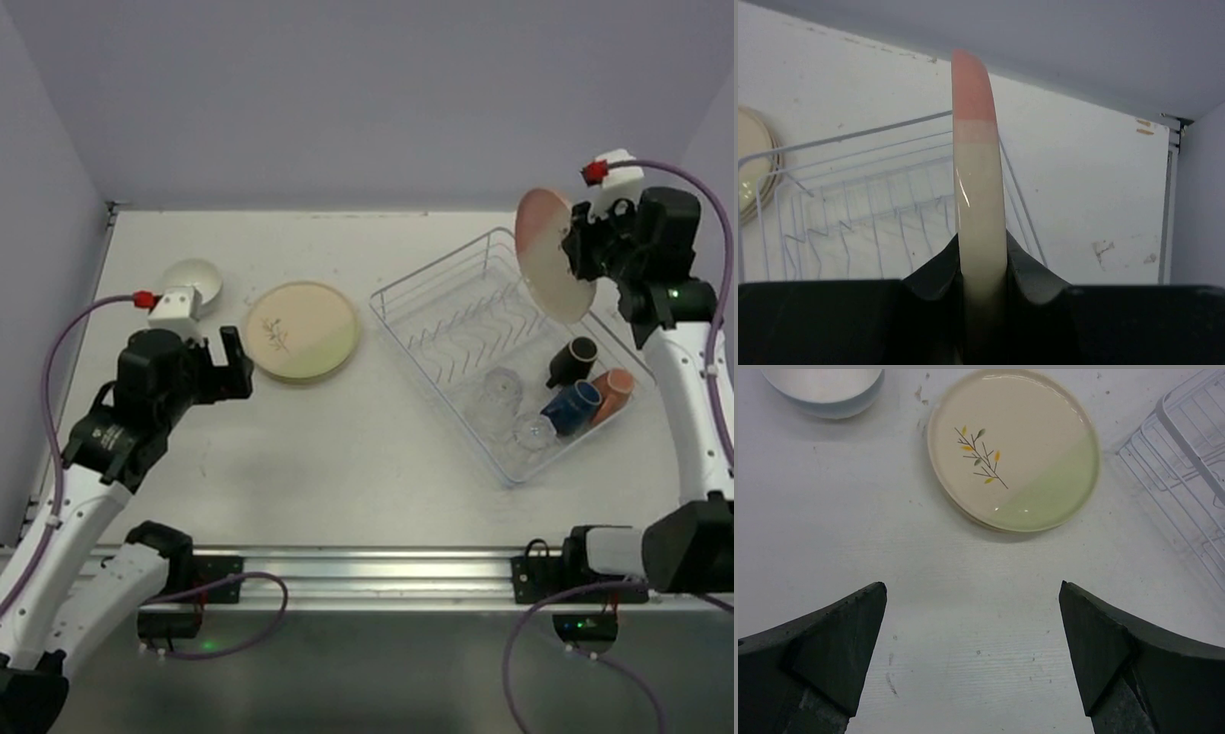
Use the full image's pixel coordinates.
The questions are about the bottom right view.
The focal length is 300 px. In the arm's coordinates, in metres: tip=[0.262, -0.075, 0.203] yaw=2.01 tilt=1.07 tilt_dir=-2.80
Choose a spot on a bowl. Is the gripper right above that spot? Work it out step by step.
Bowl: pixel (826, 388)
Spot straight below the gripper: (947, 613)
Offset right in the image ≈ -0.152 m
Offset up in the image ≈ 0.260 m
Image right, in the arm's axes = (cos(yaw), sin(yaw)) = (cos(2.01), sin(2.01)) = (-0.425, 0.905)
Image up, in the arm's axes = (-sin(yaw), cos(yaw)) = (-0.905, -0.425)
Move = offset right * image right + offset up * image up = -0.152 * (-0.425, 0.905) + 0.260 * (-0.905, -0.425) = (-0.171, -0.248) m
Goal = tip + move = (0.262, -0.075) + (-0.171, -0.248) = (0.091, -0.323) m
Distance to move = sqrt((-0.171)^2 + (-0.248)^2) = 0.301 m
Lined up (within 0.02 m)? 0.301 >= 0.02, so no
